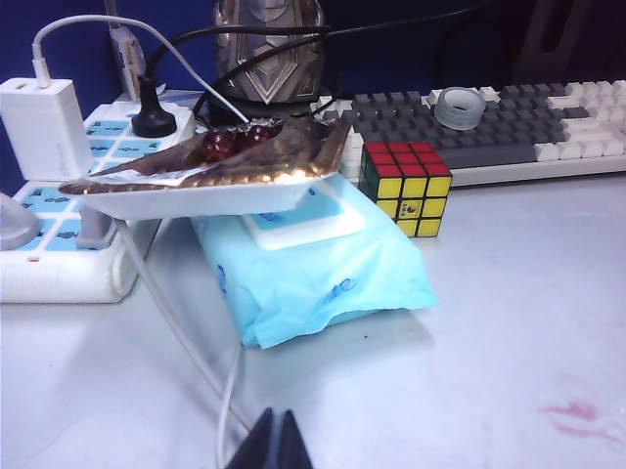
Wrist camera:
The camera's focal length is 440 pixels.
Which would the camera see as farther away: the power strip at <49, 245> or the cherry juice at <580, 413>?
The power strip.
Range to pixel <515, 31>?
About 554 millimeters.
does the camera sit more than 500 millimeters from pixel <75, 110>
No.
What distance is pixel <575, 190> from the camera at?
About 411 millimeters.
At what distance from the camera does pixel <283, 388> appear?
About 239 millimeters.
